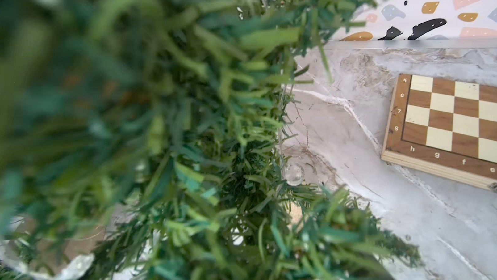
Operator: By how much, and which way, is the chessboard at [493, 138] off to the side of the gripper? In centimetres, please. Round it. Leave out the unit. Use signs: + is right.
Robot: +25
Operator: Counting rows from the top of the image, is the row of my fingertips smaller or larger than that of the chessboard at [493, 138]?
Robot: Larger.
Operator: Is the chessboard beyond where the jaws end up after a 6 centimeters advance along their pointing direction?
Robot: Yes.
